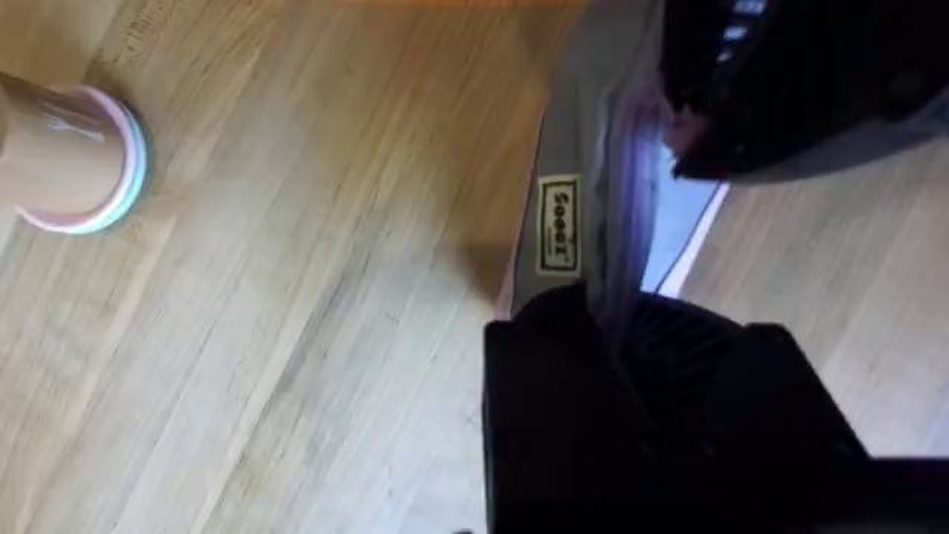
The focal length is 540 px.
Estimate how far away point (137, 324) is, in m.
0.295
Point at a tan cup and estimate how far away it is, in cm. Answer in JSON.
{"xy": [67, 156], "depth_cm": 25.4}
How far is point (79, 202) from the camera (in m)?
0.274
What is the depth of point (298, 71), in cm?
28.7
